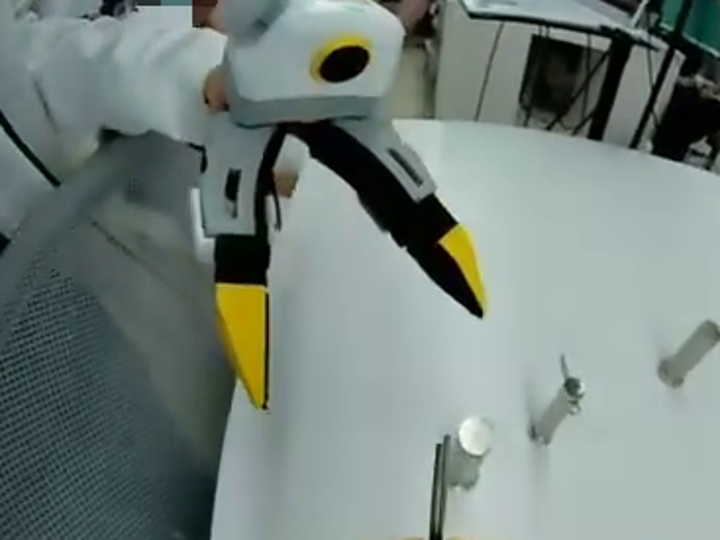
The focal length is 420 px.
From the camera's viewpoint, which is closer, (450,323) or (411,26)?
(450,323)

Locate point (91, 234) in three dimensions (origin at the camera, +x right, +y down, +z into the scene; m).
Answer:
(-0.175, -0.032, 0.230)

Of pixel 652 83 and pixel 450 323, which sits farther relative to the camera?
pixel 652 83

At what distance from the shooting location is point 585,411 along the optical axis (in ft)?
0.800

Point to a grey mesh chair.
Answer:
[53,468]

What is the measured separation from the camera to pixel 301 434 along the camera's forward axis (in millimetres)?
249

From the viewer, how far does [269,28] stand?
0.151 meters

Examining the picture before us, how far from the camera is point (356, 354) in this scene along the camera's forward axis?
0.949 ft

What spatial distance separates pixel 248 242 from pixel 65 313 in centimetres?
14.1

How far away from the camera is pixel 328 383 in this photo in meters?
0.274

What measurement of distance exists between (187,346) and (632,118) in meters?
2.117

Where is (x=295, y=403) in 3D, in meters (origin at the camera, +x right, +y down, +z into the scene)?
(-0.045, 0.087, 0.265)

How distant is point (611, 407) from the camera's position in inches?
9.58

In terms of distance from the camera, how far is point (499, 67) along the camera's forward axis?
173.1 cm

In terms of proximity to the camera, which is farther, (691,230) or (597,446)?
(691,230)

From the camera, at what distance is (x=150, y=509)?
0.210 meters

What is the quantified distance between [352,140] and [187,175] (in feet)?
0.536

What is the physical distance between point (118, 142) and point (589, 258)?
0.404 meters
